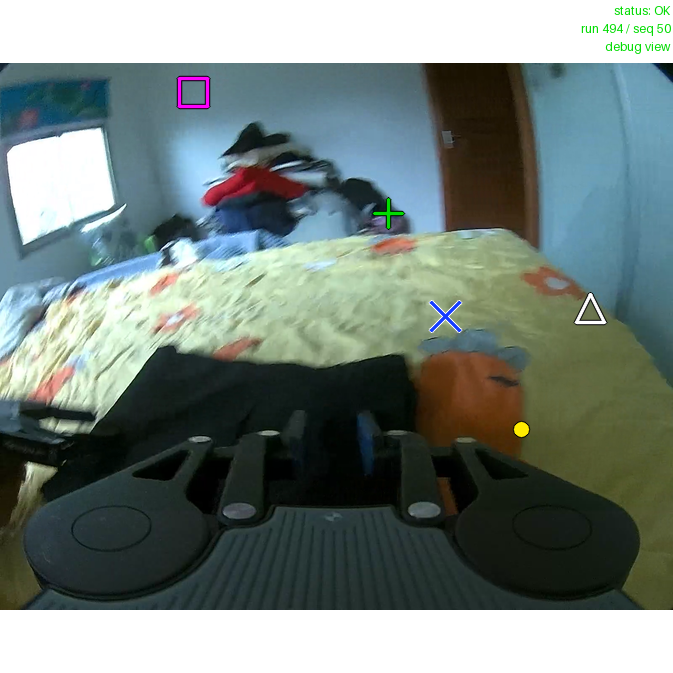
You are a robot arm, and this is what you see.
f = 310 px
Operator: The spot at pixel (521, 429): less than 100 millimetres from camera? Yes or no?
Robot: no
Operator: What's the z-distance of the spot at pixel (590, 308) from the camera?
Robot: The depth is 275 millimetres.
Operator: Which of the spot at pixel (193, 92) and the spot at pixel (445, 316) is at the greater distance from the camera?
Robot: The spot at pixel (193, 92), by depth.
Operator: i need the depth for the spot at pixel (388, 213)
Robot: 2082 millimetres.
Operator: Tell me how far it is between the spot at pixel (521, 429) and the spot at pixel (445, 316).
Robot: Looks like 167 millimetres.
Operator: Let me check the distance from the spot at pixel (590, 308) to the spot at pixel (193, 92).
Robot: Somewhere around 3166 millimetres.
